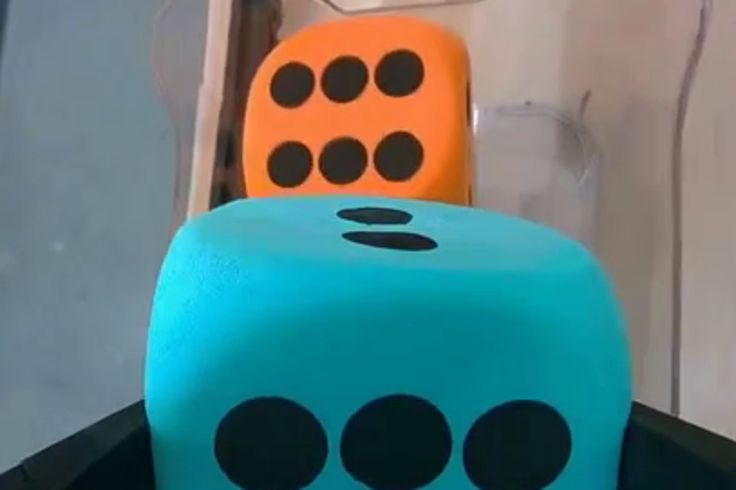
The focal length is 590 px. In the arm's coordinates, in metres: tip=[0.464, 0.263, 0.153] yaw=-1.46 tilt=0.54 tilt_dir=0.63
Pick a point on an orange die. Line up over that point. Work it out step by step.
Orange die: at (357, 127)
Spot straight below the gripper: (386, 413)
Offset right in the picture: about -0.024 m
Offset up in the picture: about 0.091 m
Picture right, in the arm's axes = (cos(yaw), sin(yaw)) = (cos(-1.46), sin(-1.46)) = (0.111, -0.994)
Picture up, in the arm's axes = (-sin(yaw), cos(yaw)) = (0.994, 0.111)
Move = offset right * picture right + offset up * picture up = -0.024 * (0.111, -0.994) + 0.091 * (0.994, 0.111) = (0.088, 0.034) m
Target = tip + move = (0.464, 0.263) + (0.088, 0.034) = (0.552, 0.297) m
Length of the move = sqrt(0.088^2 + 0.034^2) = 0.094 m
Lined up to begin with (within 0.02 m)? 0.094 >= 0.02, so no
